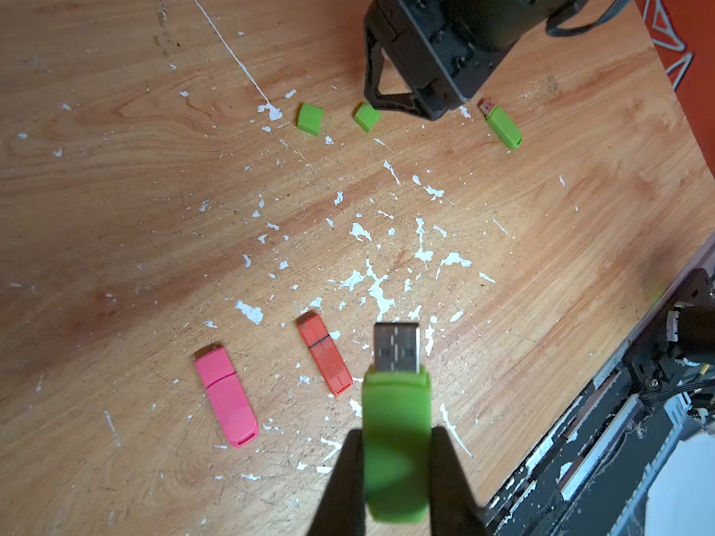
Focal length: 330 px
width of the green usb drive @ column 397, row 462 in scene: 1.8 cm
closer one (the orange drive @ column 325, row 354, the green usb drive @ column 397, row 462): the green usb drive
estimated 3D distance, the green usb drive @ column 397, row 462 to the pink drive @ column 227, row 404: 16.9 cm
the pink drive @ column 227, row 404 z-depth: 20.9 cm
